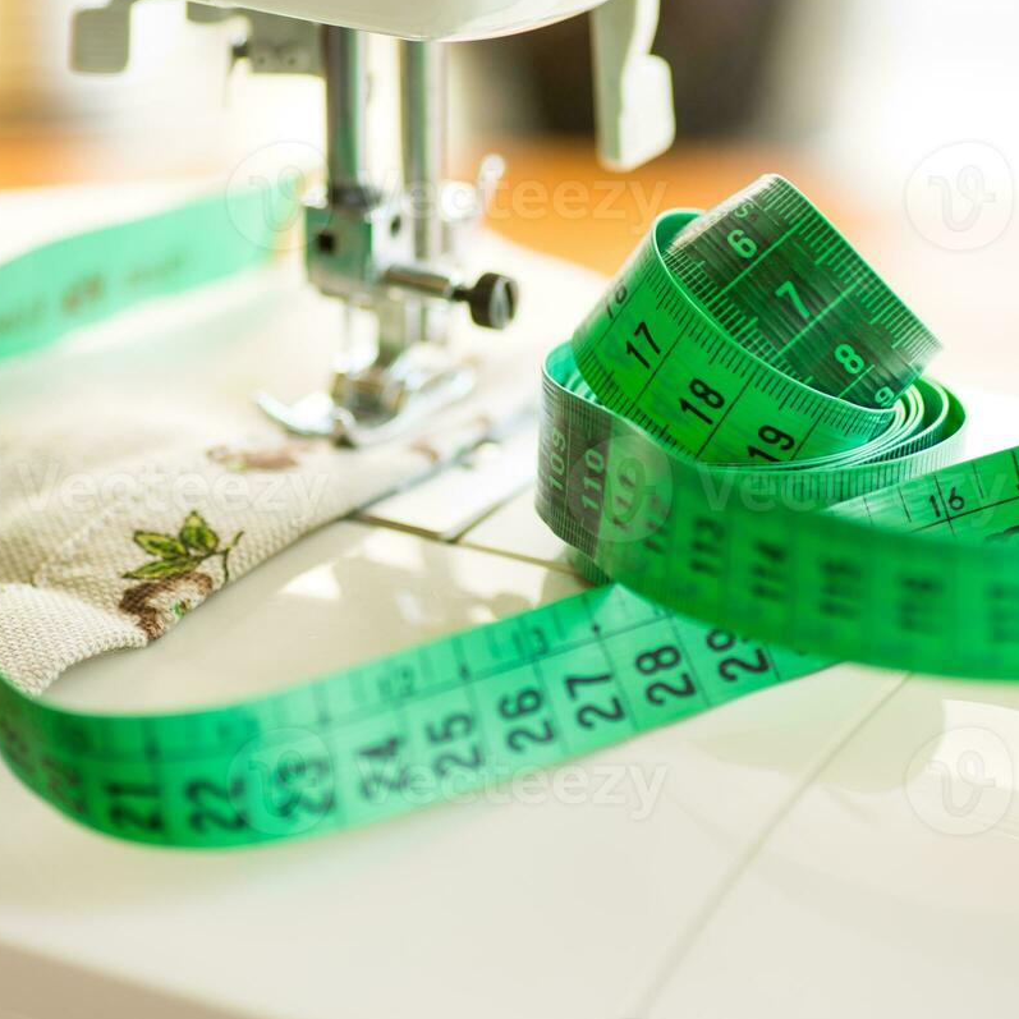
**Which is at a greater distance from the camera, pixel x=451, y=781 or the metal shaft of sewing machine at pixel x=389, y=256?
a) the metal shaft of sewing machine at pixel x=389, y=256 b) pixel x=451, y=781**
a

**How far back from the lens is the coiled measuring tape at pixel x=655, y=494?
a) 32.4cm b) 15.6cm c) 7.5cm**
a

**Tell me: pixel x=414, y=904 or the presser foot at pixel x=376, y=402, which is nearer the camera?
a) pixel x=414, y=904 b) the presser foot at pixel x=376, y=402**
a

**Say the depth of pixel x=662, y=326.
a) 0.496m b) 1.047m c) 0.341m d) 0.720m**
c

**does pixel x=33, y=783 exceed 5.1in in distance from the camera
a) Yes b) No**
a

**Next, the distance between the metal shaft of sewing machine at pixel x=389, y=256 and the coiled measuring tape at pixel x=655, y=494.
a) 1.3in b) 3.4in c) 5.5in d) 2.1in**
b

